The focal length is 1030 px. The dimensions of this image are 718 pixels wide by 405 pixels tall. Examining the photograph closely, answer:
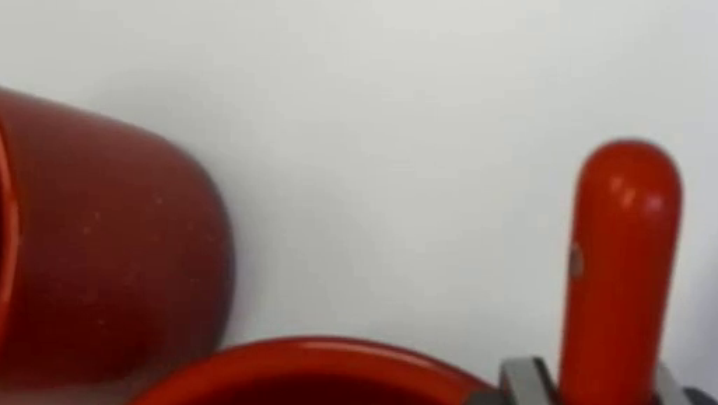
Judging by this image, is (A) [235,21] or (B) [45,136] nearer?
(B) [45,136]

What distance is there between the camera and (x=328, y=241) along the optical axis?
26.4 centimetres

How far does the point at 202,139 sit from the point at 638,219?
0.175 metres

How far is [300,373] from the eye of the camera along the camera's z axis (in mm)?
198

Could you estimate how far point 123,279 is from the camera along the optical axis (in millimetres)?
240

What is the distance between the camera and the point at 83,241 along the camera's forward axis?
22.8 cm

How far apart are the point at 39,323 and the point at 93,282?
0.056 feet

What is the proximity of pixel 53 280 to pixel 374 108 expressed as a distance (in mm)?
89

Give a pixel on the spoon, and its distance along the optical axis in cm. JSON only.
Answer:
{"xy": [622, 271], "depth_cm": 13.7}

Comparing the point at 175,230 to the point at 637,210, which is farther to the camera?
the point at 175,230

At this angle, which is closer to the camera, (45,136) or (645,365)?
(645,365)

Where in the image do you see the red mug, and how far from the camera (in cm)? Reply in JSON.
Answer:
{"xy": [90, 250], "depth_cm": 23.0}

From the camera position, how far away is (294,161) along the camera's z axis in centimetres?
27.1

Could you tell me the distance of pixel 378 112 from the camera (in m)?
0.260

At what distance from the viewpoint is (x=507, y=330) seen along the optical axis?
0.236 metres

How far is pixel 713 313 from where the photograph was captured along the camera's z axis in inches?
8.36

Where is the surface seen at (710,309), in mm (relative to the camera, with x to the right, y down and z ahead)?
(74, 22, 213)

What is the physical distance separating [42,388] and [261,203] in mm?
77

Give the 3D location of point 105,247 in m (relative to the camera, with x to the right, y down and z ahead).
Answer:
(-0.057, 0.010, 0.235)
